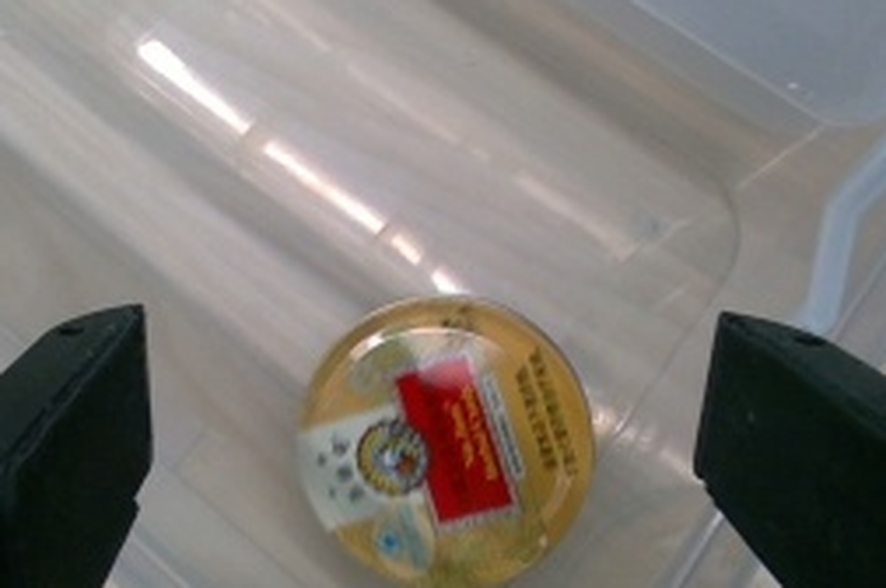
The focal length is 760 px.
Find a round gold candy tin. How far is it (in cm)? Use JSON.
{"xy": [446, 428], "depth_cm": 18.3}
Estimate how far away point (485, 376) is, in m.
0.184
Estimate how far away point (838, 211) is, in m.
0.238
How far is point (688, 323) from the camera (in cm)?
22.7
